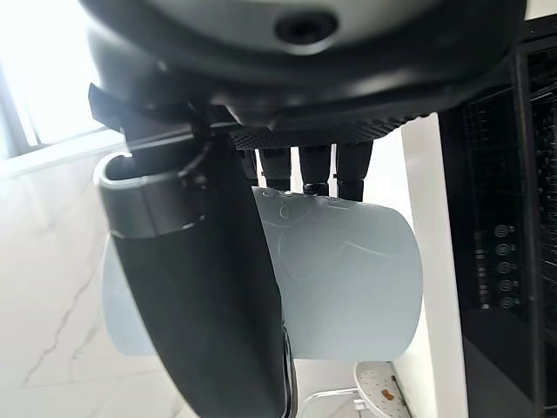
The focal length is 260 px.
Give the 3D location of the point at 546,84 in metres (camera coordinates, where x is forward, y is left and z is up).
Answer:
(0.258, -0.270, 0.133)

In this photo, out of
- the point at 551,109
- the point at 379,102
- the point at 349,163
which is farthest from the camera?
the point at 551,109

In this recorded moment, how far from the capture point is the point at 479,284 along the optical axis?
303mm

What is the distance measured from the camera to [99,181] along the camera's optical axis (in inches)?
2.02

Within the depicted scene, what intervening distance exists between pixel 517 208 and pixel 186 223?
1.192ft

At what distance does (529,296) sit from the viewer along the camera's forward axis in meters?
0.303

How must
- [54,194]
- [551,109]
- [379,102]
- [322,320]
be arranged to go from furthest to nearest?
[54,194]
[551,109]
[322,320]
[379,102]

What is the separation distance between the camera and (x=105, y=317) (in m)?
0.098

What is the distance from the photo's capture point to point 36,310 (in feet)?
2.667

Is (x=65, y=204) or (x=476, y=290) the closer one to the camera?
(x=476, y=290)

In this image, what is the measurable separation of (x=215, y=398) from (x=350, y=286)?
0.184 ft

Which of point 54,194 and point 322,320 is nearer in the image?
point 322,320

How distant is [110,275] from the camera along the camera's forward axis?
0.094m

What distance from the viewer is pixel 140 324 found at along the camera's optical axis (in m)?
0.099

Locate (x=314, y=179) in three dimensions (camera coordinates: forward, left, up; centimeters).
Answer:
(14.5, -2.0, 2.0)

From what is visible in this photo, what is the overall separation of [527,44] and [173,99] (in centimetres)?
36.3

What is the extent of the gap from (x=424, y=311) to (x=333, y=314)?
25.6cm

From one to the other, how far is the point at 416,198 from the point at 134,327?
0.881ft

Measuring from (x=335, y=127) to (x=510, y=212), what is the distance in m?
0.319

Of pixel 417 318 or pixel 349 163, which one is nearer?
pixel 417 318

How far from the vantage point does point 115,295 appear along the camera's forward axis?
0.315ft

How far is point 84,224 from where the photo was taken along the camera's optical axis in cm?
76.3

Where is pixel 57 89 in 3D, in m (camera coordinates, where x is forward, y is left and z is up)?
(0.809, 0.692, 0.397)
